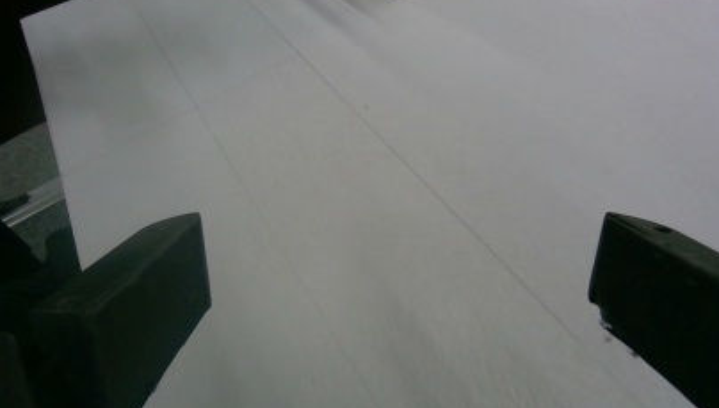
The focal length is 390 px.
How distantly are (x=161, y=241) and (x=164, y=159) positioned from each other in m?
0.223

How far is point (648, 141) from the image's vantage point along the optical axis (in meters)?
0.228

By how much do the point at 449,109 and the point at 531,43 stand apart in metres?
0.091

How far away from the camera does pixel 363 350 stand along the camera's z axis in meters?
0.187

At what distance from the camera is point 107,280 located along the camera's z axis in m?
0.061

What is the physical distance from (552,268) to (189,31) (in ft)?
1.157

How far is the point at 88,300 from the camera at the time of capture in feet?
0.183

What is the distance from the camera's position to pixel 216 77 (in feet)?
1.022

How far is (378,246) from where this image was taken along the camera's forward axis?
0.214 meters

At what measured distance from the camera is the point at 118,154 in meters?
0.281

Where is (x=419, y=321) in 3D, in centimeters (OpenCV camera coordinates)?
(2.9, 5.8, 19.0)

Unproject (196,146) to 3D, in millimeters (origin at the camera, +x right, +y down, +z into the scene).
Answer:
(-115, -40, 274)

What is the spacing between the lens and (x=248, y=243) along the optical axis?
0.227 metres

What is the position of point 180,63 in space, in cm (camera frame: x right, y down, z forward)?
(-15.2, -11.9, 32.7)

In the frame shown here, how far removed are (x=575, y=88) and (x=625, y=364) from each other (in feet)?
0.578

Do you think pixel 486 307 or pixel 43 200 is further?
pixel 43 200

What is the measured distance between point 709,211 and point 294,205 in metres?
0.225

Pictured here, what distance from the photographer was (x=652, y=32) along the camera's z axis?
0.910ft

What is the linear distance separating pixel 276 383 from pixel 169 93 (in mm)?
241

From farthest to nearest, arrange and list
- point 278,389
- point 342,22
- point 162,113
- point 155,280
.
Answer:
1. point 342,22
2. point 162,113
3. point 278,389
4. point 155,280

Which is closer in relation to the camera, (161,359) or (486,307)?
(161,359)

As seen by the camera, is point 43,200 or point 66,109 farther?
point 43,200

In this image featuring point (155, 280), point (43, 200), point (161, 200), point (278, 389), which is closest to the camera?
point (155, 280)
